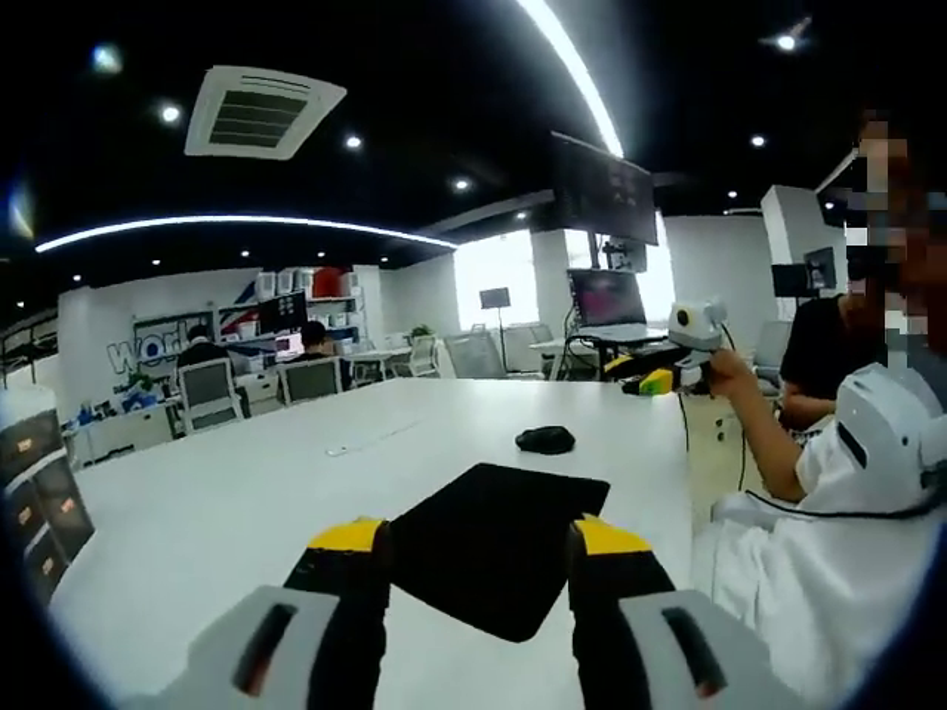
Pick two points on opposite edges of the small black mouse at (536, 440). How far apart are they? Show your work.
True size: about 9.9 cm
Edge pixels: (515, 440), (574, 440)
Size in the image = 574 - 515 = 59 px
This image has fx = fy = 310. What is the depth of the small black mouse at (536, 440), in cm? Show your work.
Depth = focal length * true size / size in the image = 310 * 9.9 / 59 = 52.0 cm
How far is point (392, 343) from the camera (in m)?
4.465
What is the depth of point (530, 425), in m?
0.634
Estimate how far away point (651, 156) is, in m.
2.508
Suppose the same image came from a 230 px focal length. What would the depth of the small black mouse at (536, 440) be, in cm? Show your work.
Depth = focal length * true size / size in the image = 230 * 9.9 / 59 = 38.6 cm
